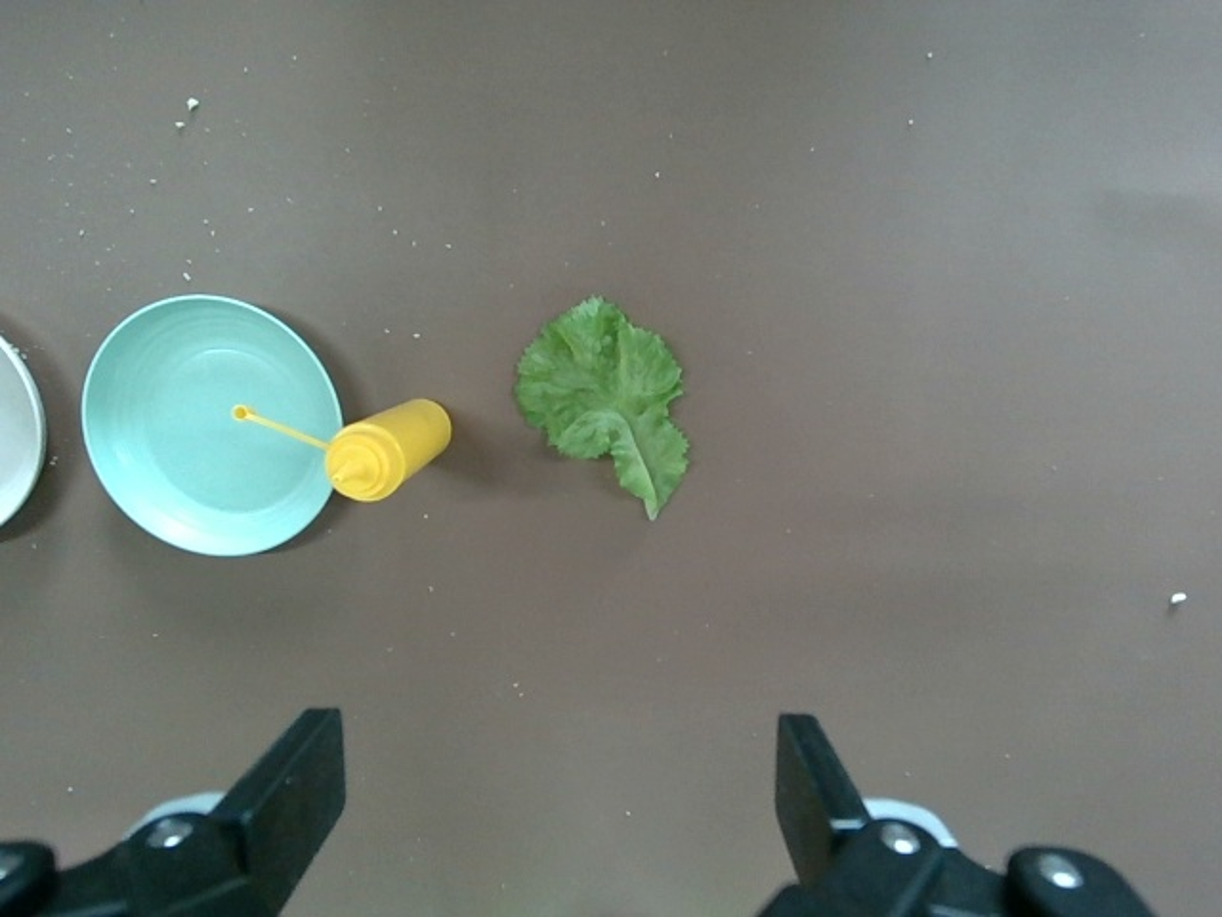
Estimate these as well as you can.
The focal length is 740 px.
Hey, which is nearer the camera, the round mint-green plate or the yellow squeeze bottle? Answer: yellow squeeze bottle
Would the round mint-green plate go between two walls 320 millimetres apart? Answer: Yes
Give me the direct distance from the yellow squeeze bottle near (382,451) to the ruffled green lettuce leaf near (608,400). Answer in mm. Number only. Answer: 188
How much is the width of the ruffled green lettuce leaf, in mm? Number only. Answer: 145
